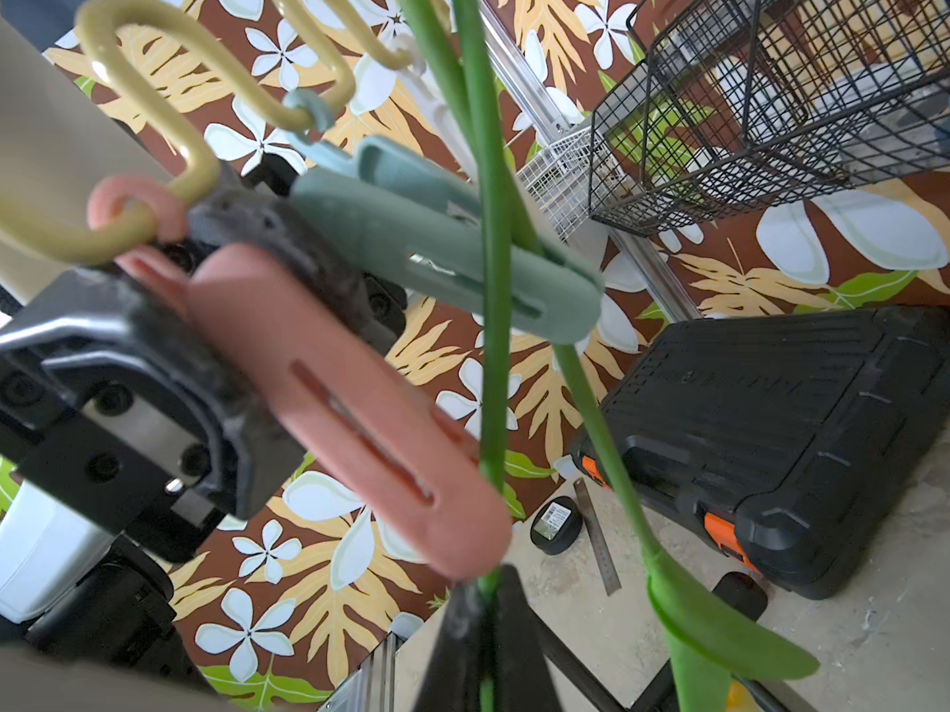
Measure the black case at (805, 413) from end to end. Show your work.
Actual size ≈ 35.1 cm
Edges: (666, 328), (907, 476)
Size in the image = √((907 - 666)² + (476 - 328)²) = 283 px
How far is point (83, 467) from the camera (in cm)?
11.4
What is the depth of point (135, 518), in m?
0.122
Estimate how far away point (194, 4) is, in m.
0.620
